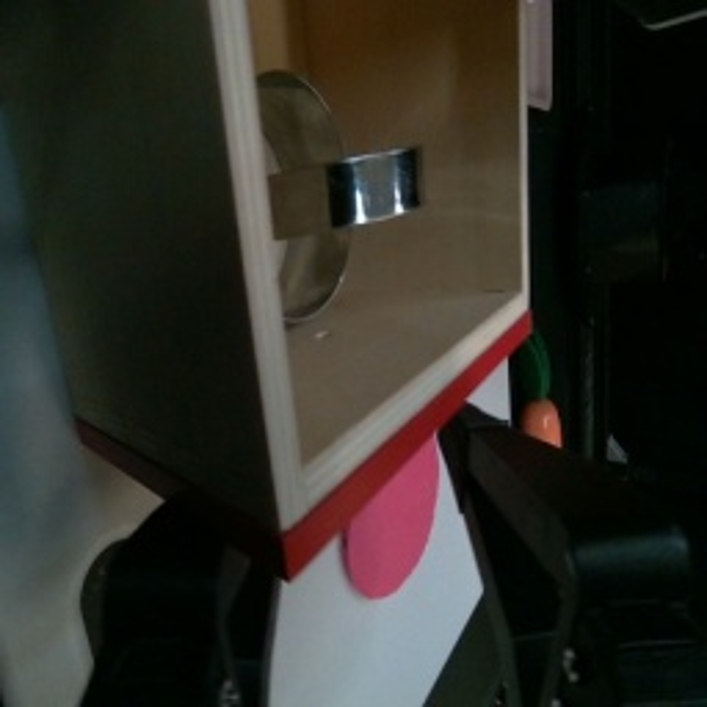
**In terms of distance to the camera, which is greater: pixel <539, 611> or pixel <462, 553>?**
Pixel <462, 553>

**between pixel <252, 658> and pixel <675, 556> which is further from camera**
Pixel <252, 658>

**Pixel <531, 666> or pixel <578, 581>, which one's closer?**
Pixel <578, 581>

